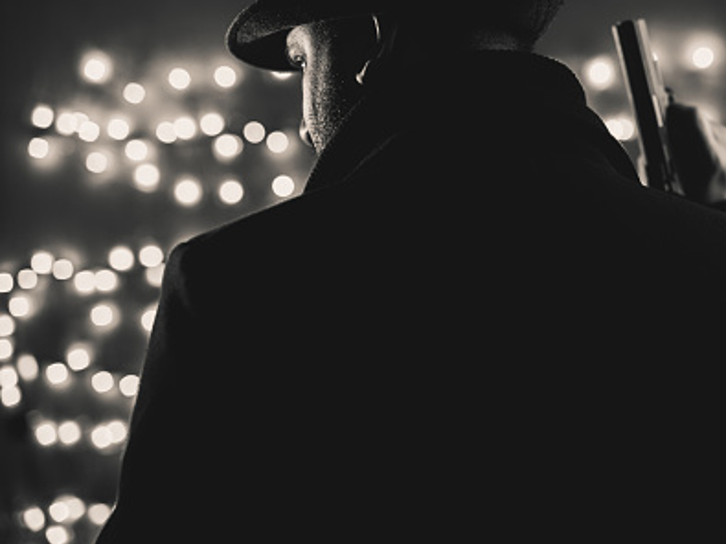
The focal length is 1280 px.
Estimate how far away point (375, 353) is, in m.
0.802
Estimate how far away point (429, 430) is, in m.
0.804
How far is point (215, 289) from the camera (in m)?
0.783
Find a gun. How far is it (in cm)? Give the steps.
Pixel: (647, 103)
Edge pixels: (629, 21), (668, 192)
Size in the image = √((668 − 629)² + (192 − 21)²) = 175 px
Actual size ≈ 16.9 cm
Distance = focal length × actual size / size in the image = 1280 × 16.9 / 175 = 123.6 cm
